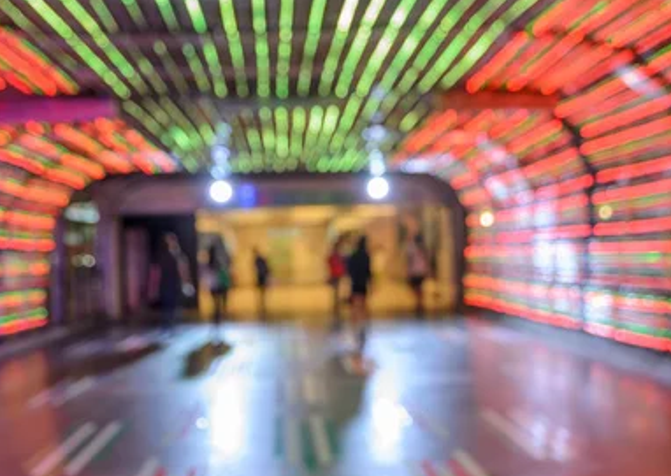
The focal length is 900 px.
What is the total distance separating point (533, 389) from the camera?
394 inches

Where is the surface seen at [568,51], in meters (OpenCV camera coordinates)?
(2.45, -1.97, 9.51)

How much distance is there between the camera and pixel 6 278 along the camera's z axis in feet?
50.1

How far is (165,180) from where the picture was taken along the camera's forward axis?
2088 centimetres

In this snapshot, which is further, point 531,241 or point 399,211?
point 399,211

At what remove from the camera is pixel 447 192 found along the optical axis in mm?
22084

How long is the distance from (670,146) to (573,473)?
543cm

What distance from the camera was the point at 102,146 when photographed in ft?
52.7

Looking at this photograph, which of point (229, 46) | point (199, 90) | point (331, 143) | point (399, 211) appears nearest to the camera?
point (229, 46)

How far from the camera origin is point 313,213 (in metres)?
32.9

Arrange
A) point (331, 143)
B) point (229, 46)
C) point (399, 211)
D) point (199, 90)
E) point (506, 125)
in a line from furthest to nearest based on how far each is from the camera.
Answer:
point (399, 211), point (331, 143), point (506, 125), point (199, 90), point (229, 46)

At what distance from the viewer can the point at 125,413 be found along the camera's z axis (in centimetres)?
876

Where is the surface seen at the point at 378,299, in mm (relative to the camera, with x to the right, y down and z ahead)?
(1251, 1793, 26589)

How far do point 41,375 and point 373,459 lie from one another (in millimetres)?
6565

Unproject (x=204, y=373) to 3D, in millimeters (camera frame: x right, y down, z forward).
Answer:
(-1686, 1735, 11573)

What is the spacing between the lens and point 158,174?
20.7m

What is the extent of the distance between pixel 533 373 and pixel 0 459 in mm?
6587

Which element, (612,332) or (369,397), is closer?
(369,397)

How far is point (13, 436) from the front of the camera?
25.8 ft

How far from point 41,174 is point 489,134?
8.04m

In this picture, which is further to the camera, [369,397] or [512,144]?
[512,144]

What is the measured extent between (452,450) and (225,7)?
4.21 metres

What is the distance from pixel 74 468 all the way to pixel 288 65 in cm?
554
